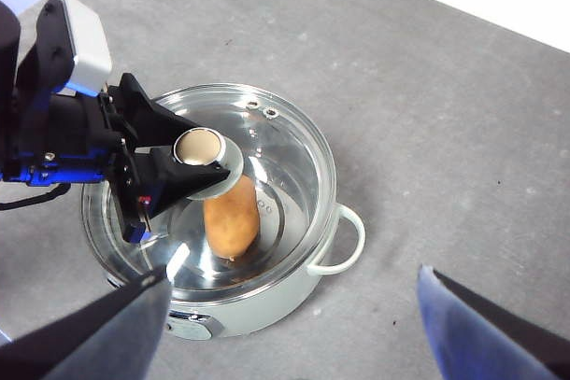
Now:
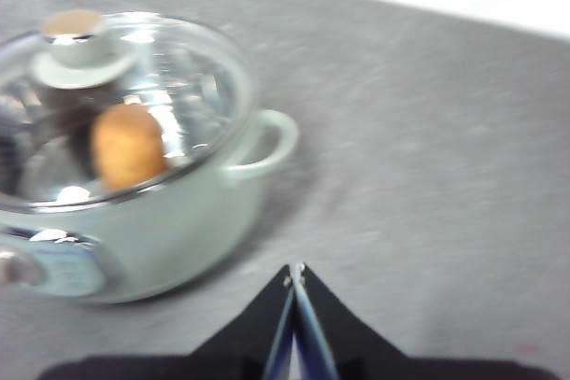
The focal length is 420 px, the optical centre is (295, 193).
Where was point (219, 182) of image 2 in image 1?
[303, 272]
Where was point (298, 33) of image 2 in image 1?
[371, 51]
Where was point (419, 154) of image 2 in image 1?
[468, 213]
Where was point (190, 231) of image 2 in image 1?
[277, 304]
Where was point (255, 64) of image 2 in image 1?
[328, 89]
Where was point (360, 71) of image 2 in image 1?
[426, 107]
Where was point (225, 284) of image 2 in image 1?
[294, 322]
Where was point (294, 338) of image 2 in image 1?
on the gripper
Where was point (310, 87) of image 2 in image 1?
[377, 122]
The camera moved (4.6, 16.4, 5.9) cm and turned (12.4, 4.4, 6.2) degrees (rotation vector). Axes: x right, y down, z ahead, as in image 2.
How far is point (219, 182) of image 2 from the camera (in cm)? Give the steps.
In image 1: (303, 272)
Lens distortion: small
Without the rotation = (303, 272) rotated by (-12.4, -4.4, -6.2) degrees = (284, 372)
Shift in y = 372 - 182 = 190 px
Pixels from centre = 372 - 193 = 179 px
Depth = (focal length · move down - pixels from centre · move ahead) / shift = (420 · 16.4 - 179 · 5.9) / 190 = (6888 - 1056.1) / 190 = 5831.9 / 190 = 30.7 cm
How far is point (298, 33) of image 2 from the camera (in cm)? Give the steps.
In image 1: (371, 51)
Lens distortion: small
Without the rotation = (371, 51) rotated by (-12.4, -4.4, -6.2) degrees = (325, 142)
Shift in y = 142 - 33 = 109 px
Pixels from centre = 142 - 193 = -51 px
Depth = (focal length · move down - pixels from centre · move ahead) / shift = (420 · 16.4 - (-51) · 5.9) / 109 = (6888 - (-300.9)) / 109 = 7188.9 / 109 = 66.0 cm
